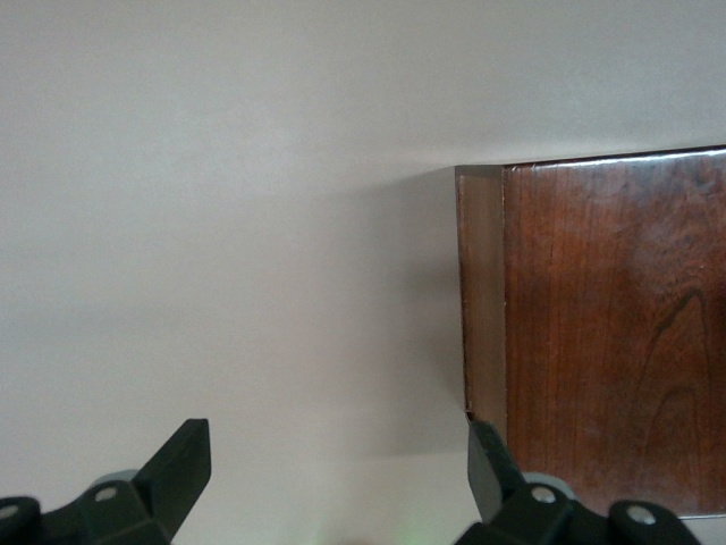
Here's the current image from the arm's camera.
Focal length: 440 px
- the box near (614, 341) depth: 376 mm
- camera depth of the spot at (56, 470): 665 mm
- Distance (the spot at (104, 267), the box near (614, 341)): 609 mm
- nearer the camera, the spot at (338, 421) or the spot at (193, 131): the spot at (193, 131)
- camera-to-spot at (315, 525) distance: 682 mm
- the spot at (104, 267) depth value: 589 mm
